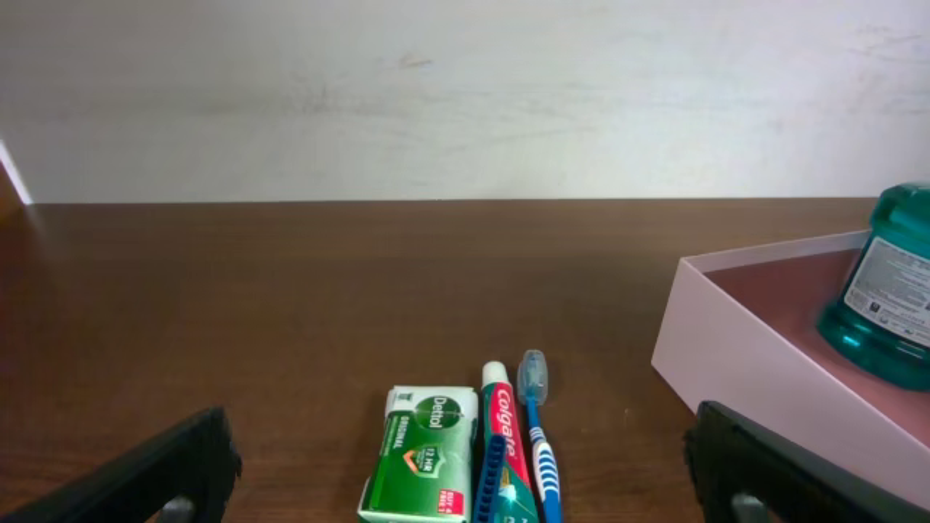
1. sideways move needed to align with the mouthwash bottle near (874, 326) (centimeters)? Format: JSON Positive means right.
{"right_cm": 28.9}
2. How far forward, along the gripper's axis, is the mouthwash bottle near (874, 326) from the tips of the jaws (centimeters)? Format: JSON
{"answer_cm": 20.7}
